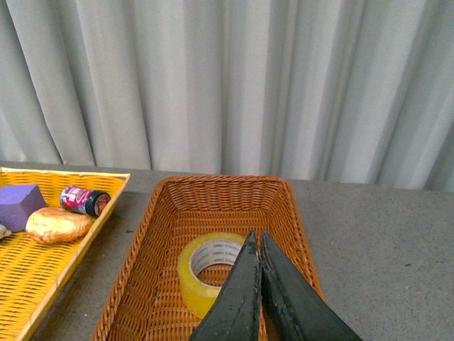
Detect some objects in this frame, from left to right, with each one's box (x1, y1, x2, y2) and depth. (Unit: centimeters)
- white curtain: [0, 0, 454, 191]; 59.3 cm
- yellow plastic basket: [0, 168, 131, 340]; 41.0 cm
- purple box: [0, 184, 47, 232]; 46.3 cm
- bread roll: [26, 207, 94, 244]; 43.5 cm
- dark red can: [60, 185, 111, 217]; 49.2 cm
- brown wicker basket: [93, 175, 324, 340]; 35.6 cm
- yellow tape roll: [177, 232, 245, 319]; 39.9 cm

